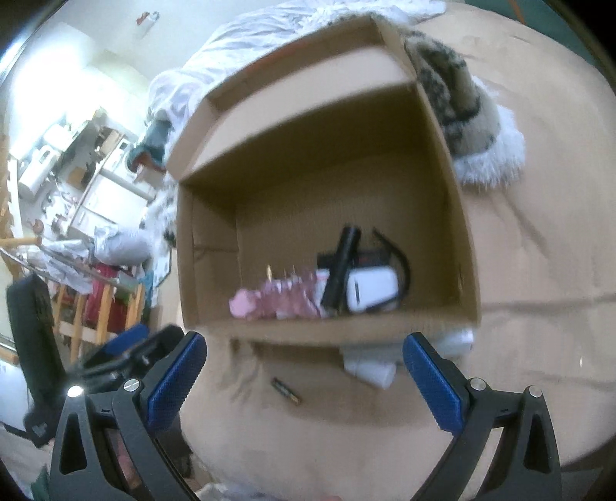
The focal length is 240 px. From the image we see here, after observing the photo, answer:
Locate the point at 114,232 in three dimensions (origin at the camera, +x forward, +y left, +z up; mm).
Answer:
(1425, 1540, 276)

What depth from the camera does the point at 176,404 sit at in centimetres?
7.0

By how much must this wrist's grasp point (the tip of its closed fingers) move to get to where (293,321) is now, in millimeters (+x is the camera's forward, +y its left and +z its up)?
(112, 14, -19)

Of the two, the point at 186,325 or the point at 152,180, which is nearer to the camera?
the point at 186,325

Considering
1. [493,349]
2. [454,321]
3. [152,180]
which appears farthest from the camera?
[152,180]

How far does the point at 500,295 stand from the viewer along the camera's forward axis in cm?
17.0

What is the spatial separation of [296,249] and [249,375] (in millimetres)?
173

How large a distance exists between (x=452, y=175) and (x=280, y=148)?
167 mm

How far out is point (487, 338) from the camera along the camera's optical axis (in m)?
0.165

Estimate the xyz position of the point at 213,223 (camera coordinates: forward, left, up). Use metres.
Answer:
(0.299, 0.126, 0.059)

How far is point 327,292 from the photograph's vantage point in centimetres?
23.4

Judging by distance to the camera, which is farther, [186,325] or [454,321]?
[186,325]

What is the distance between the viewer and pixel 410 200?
226 millimetres

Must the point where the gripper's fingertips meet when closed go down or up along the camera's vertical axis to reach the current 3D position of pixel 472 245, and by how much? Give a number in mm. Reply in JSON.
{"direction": "up", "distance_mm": 49}

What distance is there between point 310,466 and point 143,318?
5.548 ft

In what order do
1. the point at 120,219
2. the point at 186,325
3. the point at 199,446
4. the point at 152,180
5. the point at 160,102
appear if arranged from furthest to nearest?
the point at 120,219 > the point at 152,180 > the point at 160,102 > the point at 199,446 > the point at 186,325

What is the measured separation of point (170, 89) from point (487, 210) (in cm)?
75.6

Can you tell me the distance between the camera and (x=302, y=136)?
0.202 metres

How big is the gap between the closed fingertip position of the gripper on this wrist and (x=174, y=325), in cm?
10.0

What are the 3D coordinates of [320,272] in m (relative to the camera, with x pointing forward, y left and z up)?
(0.250, -0.015, -0.005)

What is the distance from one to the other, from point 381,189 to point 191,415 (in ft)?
1.427

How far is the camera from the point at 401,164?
0.750 ft

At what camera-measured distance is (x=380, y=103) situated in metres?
0.153

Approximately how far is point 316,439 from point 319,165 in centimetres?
31.4

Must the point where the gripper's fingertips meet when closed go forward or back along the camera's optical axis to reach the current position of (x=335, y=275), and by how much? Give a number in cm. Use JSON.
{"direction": "forward", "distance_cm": 10.4}

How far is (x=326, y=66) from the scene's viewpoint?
0.207 m

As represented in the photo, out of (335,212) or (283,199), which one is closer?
(335,212)
